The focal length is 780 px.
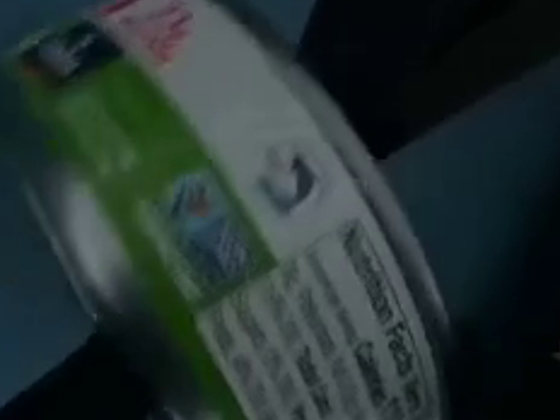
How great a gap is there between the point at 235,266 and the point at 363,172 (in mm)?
17

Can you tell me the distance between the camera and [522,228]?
211 millimetres

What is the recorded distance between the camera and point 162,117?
82mm

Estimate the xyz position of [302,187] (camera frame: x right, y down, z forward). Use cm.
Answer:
(0.2, -0.2, 8.3)

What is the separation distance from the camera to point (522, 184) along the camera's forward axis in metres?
0.209

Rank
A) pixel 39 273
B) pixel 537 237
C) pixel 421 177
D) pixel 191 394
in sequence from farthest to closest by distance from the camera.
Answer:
pixel 537 237 → pixel 421 177 → pixel 39 273 → pixel 191 394

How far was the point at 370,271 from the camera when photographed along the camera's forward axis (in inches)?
3.33

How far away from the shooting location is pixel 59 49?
88mm

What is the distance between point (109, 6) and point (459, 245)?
0.430 feet

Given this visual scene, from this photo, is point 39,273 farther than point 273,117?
Yes

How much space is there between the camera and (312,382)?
8.4 centimetres

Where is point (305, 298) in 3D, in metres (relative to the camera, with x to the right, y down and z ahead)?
(0.002, 0.009, 0.083)

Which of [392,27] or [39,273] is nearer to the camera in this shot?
[392,27]

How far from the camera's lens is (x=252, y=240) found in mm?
82

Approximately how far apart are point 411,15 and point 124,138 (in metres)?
0.034

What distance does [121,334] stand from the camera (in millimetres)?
83

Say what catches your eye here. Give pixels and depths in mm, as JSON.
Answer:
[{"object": "green-labelled tin", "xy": [213, 259], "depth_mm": 81}]

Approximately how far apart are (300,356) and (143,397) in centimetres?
1.9
